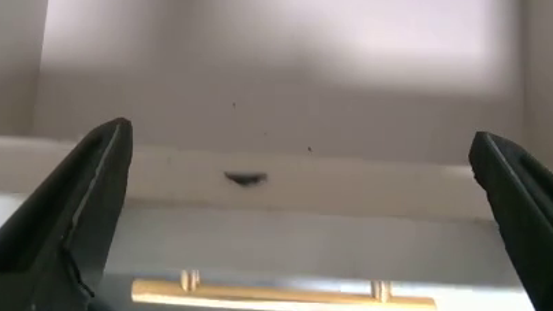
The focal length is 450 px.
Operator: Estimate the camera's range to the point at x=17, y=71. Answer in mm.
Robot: Maybe 273 mm.
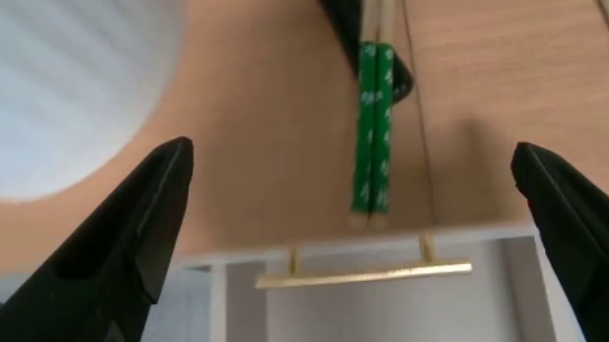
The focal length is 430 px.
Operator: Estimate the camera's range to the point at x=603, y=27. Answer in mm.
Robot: Maybe 167 mm.
